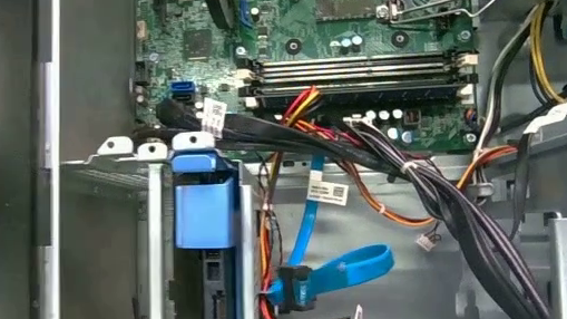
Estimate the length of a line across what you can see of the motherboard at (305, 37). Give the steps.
Real size ≈ 24.3 cm
Endpoints: (137, 35), (475, 40)
Apparent size = √((475 - 137)² + (40 - 35)²) = 338 px
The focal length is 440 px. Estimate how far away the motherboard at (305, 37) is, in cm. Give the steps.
Depth = focal length × real size / apparent size = 440 × 24.3 / 338 = 31.6 cm
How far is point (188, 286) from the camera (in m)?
0.18
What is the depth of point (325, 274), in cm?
21.8
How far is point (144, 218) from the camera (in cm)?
34.5
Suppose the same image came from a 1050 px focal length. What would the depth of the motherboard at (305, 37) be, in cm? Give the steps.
Depth = focal length × real size / apparent size = 1050 × 24.3 / 338 = 75.5 cm
